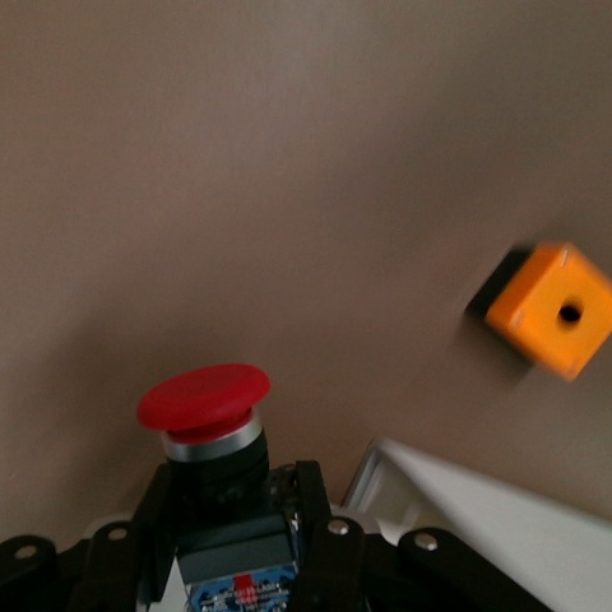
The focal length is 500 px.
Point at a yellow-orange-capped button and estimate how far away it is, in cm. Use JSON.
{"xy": [555, 306], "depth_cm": 37.4}
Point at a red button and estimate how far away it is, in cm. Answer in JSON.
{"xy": [200, 404], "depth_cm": 13.4}
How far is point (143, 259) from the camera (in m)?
0.386
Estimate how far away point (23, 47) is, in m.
0.351
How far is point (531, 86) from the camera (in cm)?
41.1
